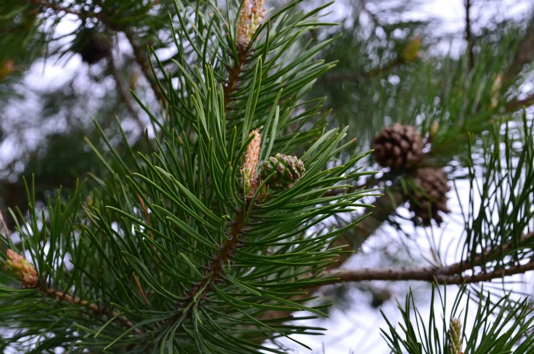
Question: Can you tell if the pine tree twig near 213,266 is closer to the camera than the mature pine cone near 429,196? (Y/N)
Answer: Y

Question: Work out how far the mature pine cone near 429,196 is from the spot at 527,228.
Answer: The estimated distance from the spot at 527,228 to the mature pine cone near 429,196 is 12.5 centimeters.

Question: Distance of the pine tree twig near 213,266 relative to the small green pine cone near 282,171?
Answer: The estimated distance from the pine tree twig near 213,266 to the small green pine cone near 282,171 is 7.5 centimeters.

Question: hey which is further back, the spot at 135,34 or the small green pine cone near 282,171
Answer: Between the spot at 135,34 and the small green pine cone near 282,171, the more distant from the lens is the spot at 135,34.

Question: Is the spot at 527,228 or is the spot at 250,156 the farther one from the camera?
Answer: Measured from the camera, the farther of the spot at 527,228 and the spot at 250,156 is the spot at 527,228.

